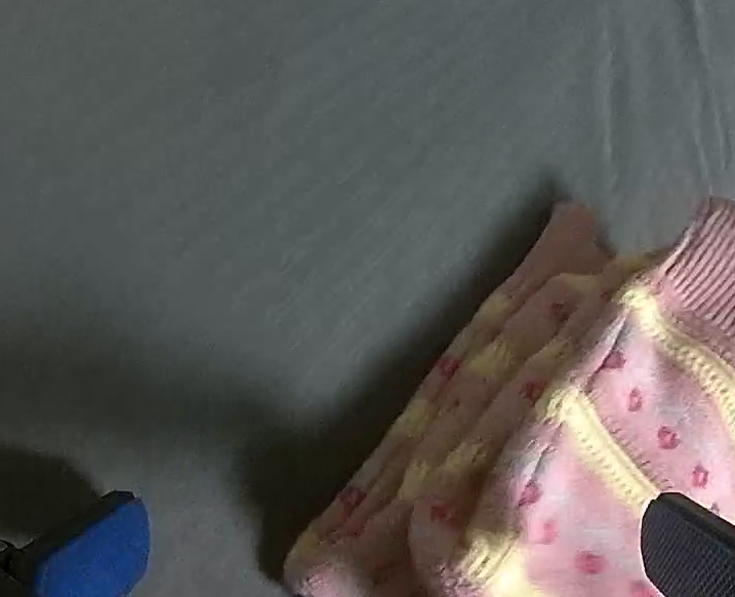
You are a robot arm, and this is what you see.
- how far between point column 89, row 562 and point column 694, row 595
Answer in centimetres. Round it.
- Close to 10 cm.
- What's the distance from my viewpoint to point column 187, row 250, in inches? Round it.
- Close to 7 in.
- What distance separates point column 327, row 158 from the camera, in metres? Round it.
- Somewhere near 0.19 m.
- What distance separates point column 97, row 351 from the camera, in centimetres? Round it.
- Looks like 15 cm.
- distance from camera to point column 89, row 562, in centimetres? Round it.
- I'd estimate 11 cm.
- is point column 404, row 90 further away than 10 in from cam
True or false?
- False
